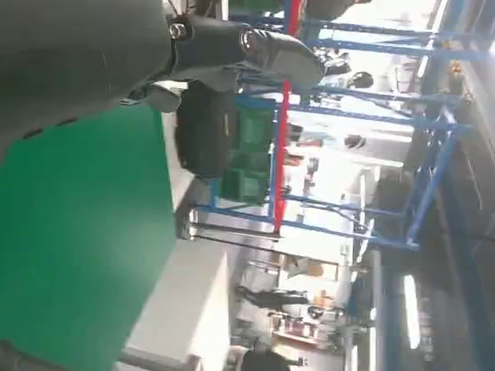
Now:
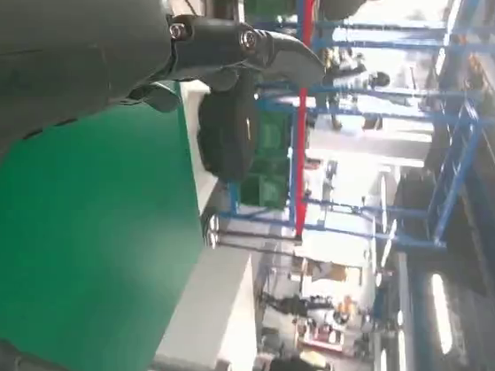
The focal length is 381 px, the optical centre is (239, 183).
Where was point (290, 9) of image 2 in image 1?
[277, 7]
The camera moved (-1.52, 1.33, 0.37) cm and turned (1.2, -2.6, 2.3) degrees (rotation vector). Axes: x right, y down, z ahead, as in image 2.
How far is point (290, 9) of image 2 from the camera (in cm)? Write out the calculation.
In image 1: (277, 7)
Lens distortion: small
With the camera's turn undone = (277, 7) rotated by (-1.2, 2.6, -2.3) degrees = (287, 14)
Parallax in y = 14 - 9 = 5 px, too small to triangulate
Depth by eye ≈ 193.5 cm
